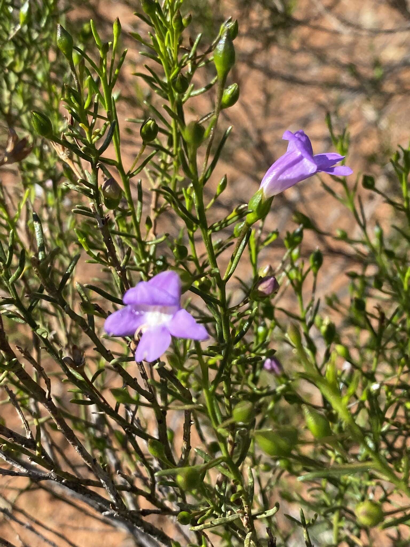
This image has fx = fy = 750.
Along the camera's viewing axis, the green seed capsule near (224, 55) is 150 mm out.
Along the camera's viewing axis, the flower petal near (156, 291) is 137 mm out.
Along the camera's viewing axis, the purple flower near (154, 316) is 144 mm out.
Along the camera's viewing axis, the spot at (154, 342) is 135 mm out.
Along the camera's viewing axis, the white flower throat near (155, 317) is 143 mm out.
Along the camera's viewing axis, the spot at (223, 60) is 150 mm out.
